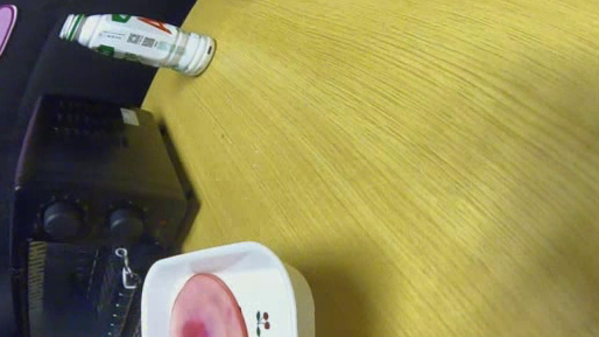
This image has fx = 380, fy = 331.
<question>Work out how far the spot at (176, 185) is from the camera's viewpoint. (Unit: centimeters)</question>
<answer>39.6 cm</answer>
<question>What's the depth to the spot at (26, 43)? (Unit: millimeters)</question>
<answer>589 mm</answer>
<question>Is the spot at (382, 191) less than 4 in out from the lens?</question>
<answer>no</answer>
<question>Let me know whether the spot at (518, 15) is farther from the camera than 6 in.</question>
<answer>yes</answer>
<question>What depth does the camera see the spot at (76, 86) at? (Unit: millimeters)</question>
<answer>697 mm</answer>
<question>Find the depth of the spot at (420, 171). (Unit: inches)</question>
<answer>8.6 in</answer>
